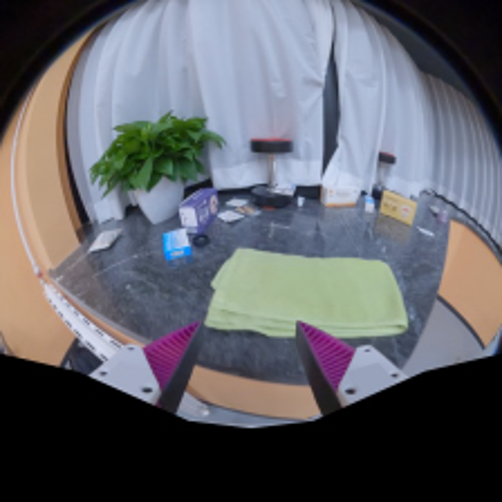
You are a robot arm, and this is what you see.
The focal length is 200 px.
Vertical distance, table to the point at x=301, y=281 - 0.9 in
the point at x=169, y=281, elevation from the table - 0.0 in
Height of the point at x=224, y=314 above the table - 0.8 in
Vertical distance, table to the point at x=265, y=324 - 0.6 in
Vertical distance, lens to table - 11.6 in
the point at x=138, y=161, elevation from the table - 10.0 in
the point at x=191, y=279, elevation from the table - 0.0 in
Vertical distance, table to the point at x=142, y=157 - 10.4 in
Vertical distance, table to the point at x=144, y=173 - 8.6 in
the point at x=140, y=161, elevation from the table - 9.9 in
